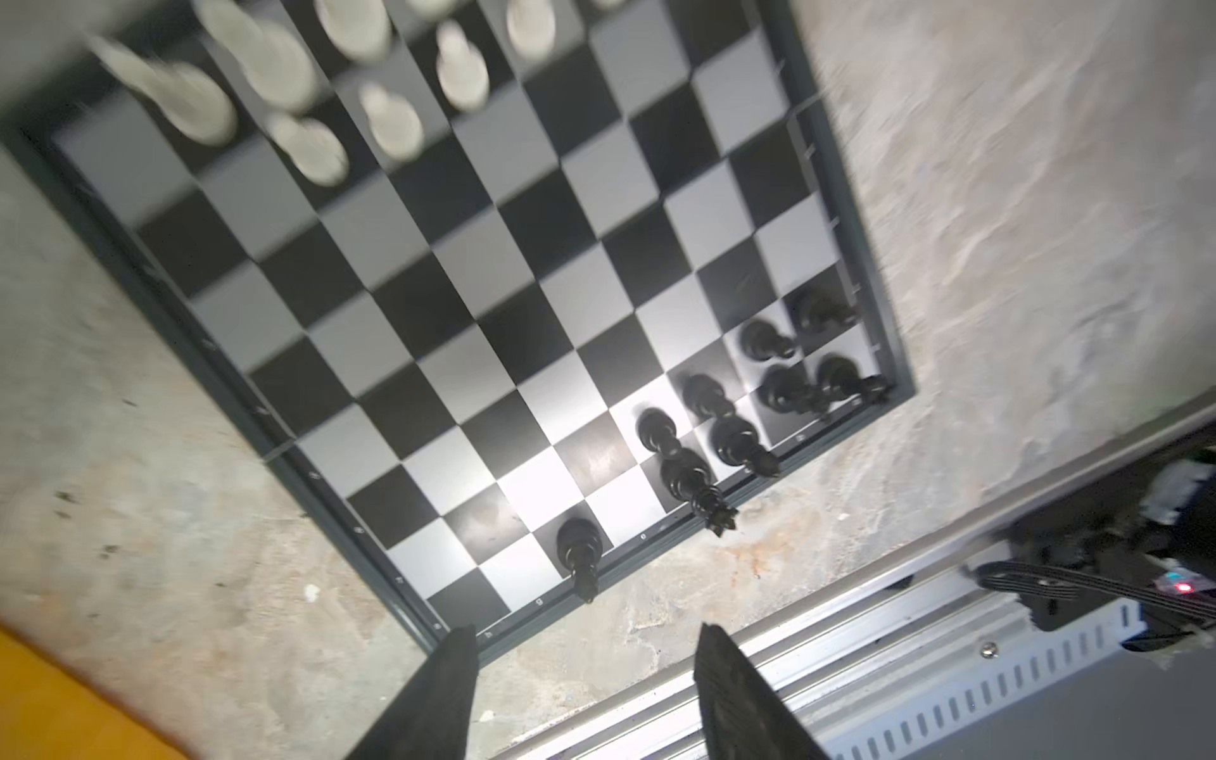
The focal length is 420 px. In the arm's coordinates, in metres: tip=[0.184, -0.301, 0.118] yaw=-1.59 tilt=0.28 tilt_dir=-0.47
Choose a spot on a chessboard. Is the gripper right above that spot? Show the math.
Chessboard: pixel (437, 325)
Going straight down, the gripper lands at: (556, 482)
Offset right in the image ≈ -0.045 m
Offset up in the image ≈ 0.062 m
Image right, in the arm's axes = (cos(yaw), sin(yaw)) = (cos(-1.59), sin(-1.59)) = (-0.019, -1.000)
Image up, in the arm's axes = (-sin(yaw), cos(yaw)) = (1.000, -0.019)
Move = offset right * image right + offset up * image up = -0.045 * (-0.019, -1.000) + 0.062 * (1.000, -0.019) = (0.063, 0.044) m
Target = tip + move = (0.184, -0.301) + (0.063, 0.044) = (0.247, -0.257) m
Distance to move = sqrt(0.063^2 + 0.044^2) = 0.077 m
Lined up (within 0.02 m)? 0.077 >= 0.02, so no
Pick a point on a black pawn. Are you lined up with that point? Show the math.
Black pawn: pixel (580, 547)
Going straight down, the gripper lands at: (556, 482)
Offset right in the image ≈ 0.008 m
Offset up in the image ≈ -0.025 m
Image right, in the arm's axes = (cos(yaw), sin(yaw)) = (cos(-1.59), sin(-1.59)) = (-0.019, -1.000)
Image up, in the arm's axes = (-sin(yaw), cos(yaw)) = (1.000, -0.019)
Move = offset right * image right + offset up * image up = 0.008 * (-0.019, -1.000) + (-0.025) * (1.000, -0.019) = (-0.025, -0.008) m
Target = tip + move = (0.184, -0.301) + (-0.025, -0.008) = (0.159, -0.309) m
Distance to move = sqrt((-0.025)^2 + (-0.008)^2) = 0.026 m
Lined up (within 0.02 m)? 0.026 >= 0.02, so no
